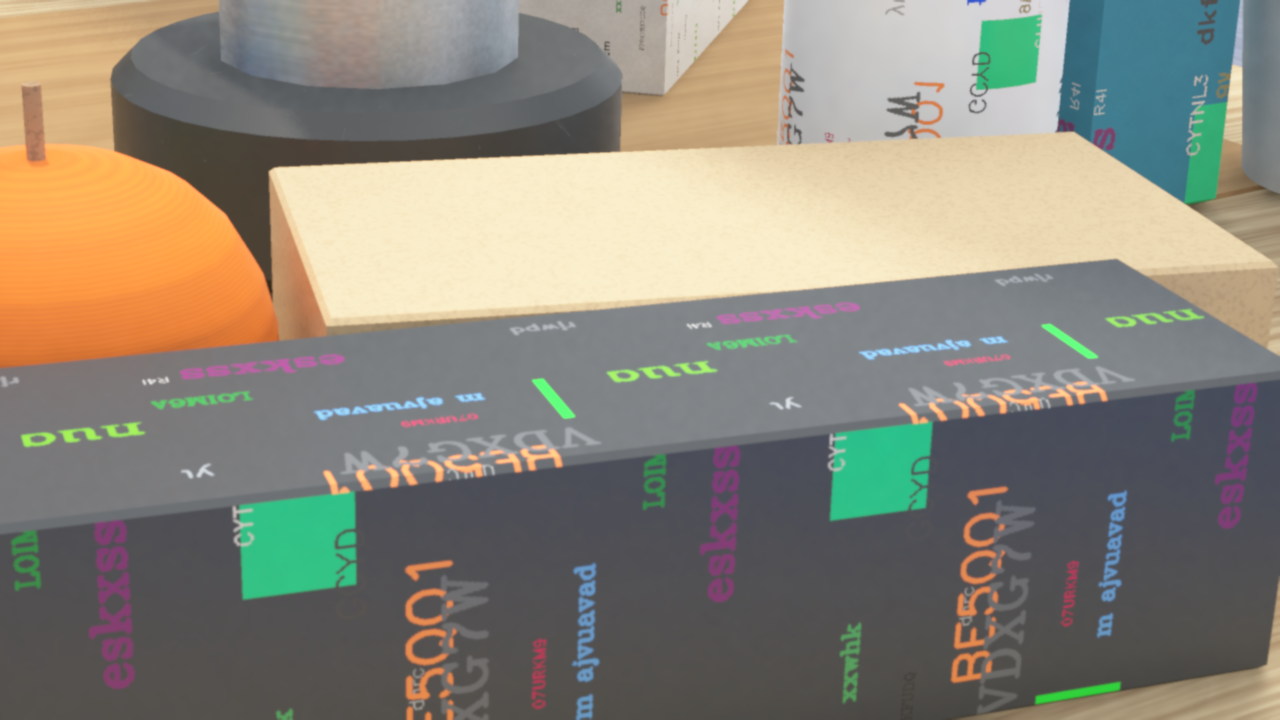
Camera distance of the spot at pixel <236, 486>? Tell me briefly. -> Looks like 250 millimeters.
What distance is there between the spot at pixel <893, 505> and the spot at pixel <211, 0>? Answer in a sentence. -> The distance is about 416 millimeters.
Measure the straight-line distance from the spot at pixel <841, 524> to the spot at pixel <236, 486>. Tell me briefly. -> 72 millimeters or so.
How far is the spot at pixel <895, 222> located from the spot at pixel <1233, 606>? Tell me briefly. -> Best guess: 82 millimeters.
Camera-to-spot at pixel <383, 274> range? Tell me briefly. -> 322 millimeters.
